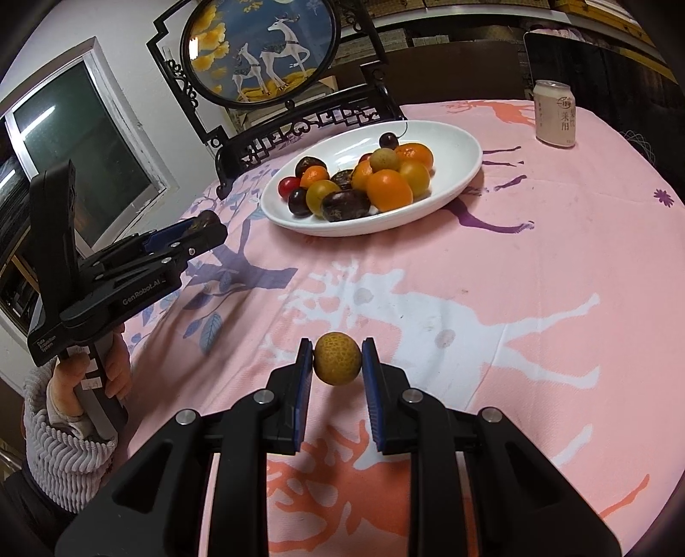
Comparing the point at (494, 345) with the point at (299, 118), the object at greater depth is the point at (299, 118).
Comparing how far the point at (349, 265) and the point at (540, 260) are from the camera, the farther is the point at (349, 265).
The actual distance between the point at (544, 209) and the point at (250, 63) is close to 51.1 cm.
